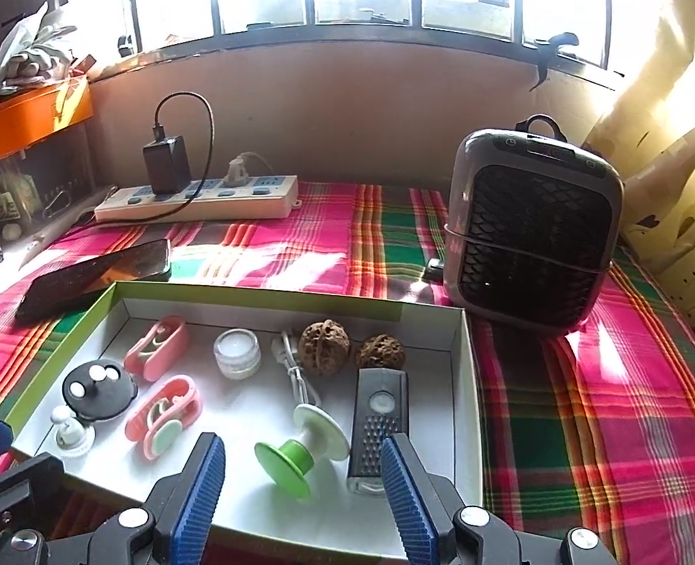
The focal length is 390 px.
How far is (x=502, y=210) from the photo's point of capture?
0.225 metres

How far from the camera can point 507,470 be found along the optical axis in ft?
0.569

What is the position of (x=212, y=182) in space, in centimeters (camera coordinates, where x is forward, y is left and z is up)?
(45.0, 16.2, 12.8)

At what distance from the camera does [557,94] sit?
428mm

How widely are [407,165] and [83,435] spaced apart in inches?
19.47

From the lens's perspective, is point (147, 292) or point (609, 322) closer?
point (147, 292)

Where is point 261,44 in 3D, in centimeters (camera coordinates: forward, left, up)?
(46.3, 10.7, 34.0)

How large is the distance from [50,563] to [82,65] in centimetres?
65.7

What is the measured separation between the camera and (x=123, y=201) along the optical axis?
424 mm

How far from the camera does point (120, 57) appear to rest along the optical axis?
0.487 meters

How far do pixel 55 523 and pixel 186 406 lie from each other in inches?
4.03

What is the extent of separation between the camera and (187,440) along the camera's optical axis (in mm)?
181

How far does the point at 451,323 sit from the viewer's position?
229 mm

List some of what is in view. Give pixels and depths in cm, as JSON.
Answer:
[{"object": "box", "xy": [465, 426], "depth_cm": 17.5}]

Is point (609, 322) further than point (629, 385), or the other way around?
point (609, 322)

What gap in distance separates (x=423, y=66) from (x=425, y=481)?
0.505 meters

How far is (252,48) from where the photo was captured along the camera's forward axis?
18.30 inches

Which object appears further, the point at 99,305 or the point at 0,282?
the point at 0,282
